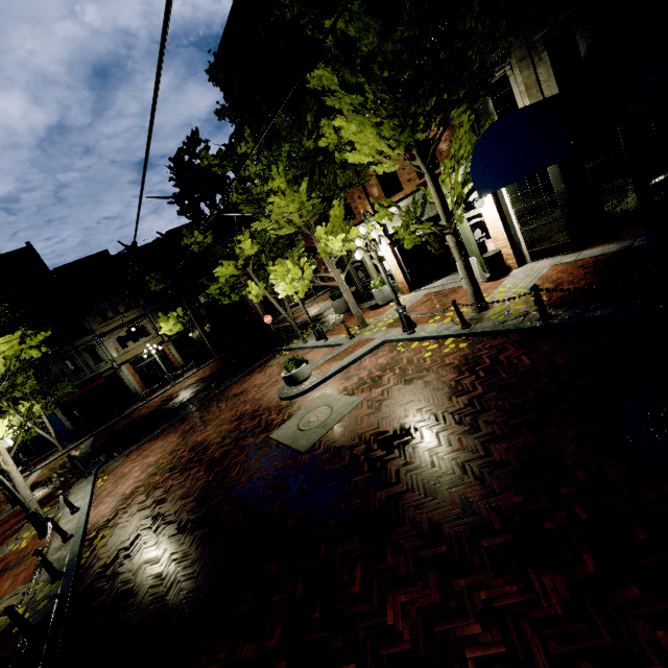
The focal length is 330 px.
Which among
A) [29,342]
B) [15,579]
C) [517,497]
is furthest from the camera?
[29,342]

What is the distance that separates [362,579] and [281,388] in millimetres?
8306

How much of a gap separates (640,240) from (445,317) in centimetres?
523

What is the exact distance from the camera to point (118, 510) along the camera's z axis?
959cm

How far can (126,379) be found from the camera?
93.8 ft

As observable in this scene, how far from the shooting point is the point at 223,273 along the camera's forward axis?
15922 millimetres

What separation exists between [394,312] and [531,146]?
8.18 meters

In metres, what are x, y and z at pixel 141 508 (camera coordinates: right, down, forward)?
(-5.18, 4.70, 8.98)

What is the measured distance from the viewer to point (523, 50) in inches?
344

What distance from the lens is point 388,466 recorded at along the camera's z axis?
576 cm

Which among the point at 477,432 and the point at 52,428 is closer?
the point at 477,432

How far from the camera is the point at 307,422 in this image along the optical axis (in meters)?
8.84

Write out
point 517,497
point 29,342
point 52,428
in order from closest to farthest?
1. point 517,497
2. point 29,342
3. point 52,428

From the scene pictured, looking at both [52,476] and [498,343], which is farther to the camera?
[52,476]

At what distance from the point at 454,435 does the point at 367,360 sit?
534 centimetres

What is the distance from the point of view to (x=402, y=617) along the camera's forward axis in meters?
3.52

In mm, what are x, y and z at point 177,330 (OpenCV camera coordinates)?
(-12811, -300, 27422)

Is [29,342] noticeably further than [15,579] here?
Yes

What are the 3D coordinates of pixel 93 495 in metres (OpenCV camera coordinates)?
(-8.58, 5.75, 11.91)

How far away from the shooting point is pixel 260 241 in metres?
17.3

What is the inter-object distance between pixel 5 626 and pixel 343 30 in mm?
13622

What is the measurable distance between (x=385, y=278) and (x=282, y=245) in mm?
8754

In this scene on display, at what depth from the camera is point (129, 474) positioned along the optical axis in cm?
1205
